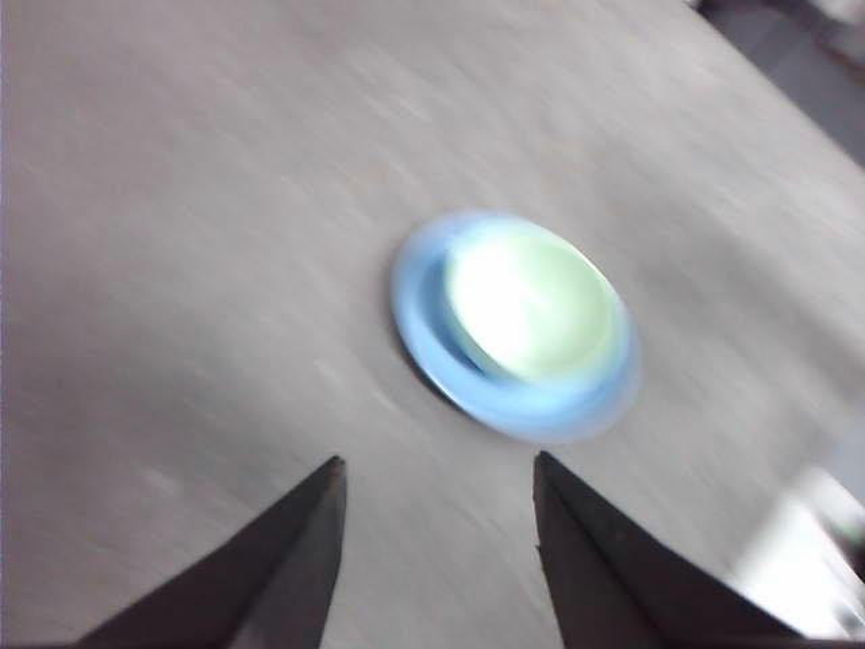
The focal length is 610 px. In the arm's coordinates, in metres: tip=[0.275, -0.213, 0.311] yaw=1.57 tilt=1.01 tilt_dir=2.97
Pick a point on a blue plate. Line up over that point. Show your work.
Blue plate: at (569, 409)
Going straight down, the gripper lands: below the image
Offset right in the image ≈ 0.177 m
Offset up in the image ≈ 0.182 m
Image right, in the arm's axes = (cos(yaw), sin(yaw)) = (cos(1.57), sin(1.57)) = (0.001, 1.000)
Image up, in the arm's axes = (-sin(yaw), cos(yaw)) = (-1.000, 0.001)
Move = offset right × image right + offset up × image up = 0.177 × (0.001, 1.000) + 0.182 × (-1.000, 0.001) = (-0.182, 0.177) m
Target = tip + move = (0.275, -0.213) + (-0.182, 0.177) = (0.093, -0.036) m
Distance to move = √((-0.182)² + 0.177²) = 0.254 m
Lined up before the move (within 0.02 m)? 0.254 ≥ 0.02, so no
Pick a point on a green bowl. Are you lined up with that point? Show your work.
Green bowl: at (533, 304)
Going straight down, the gripper lands: below the image
Offset right in the image ≈ 0.151 m
Offset up in the image ≈ 0.274 m
Image right, in the arm's axes = (cos(yaw), sin(yaw)) = (cos(1.57), sin(1.57)) = (0.001, 1.000)
Image up, in the arm's axes = (-sin(yaw), cos(yaw)) = (-1.000, 0.001)
Move = offset right × image right + offset up × image up = 0.151 × (0.001, 1.000) + 0.274 × (-1.000, 0.001) = (-0.274, 0.151) m
Target = tip + move = (0.275, -0.213) + (-0.274, 0.151) = (0.001, -0.062) m
Distance to move = √((-0.274)² + 0.151²) = 0.313 m
Lined up (within 0.02 m)? 0.313 ≥ 0.02, so no
